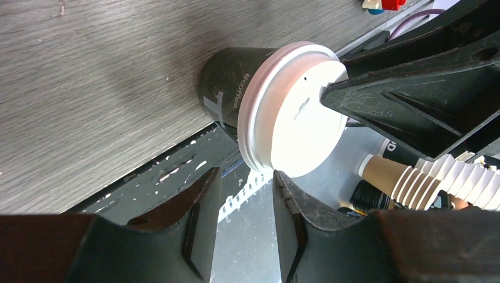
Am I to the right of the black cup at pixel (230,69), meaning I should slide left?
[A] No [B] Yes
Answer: B
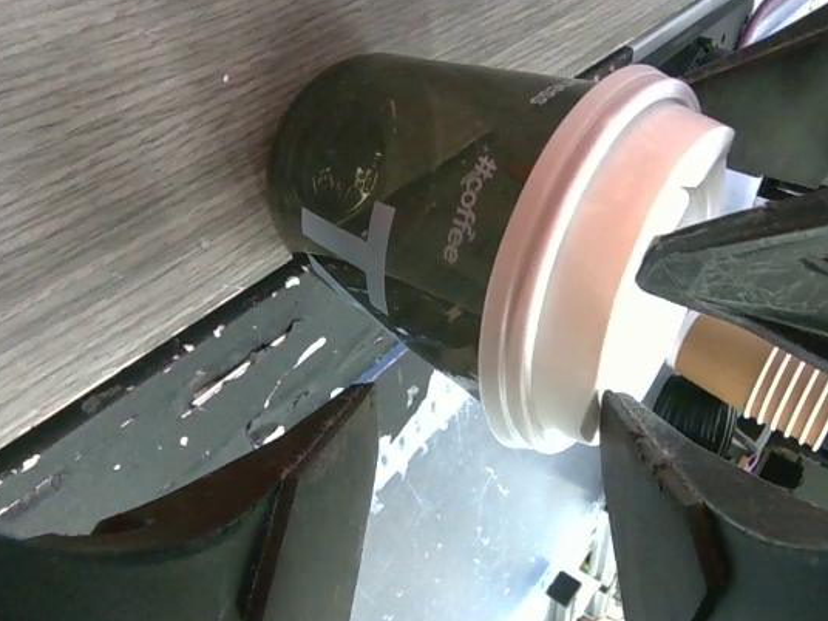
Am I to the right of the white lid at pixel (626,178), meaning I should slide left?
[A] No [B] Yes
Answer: A
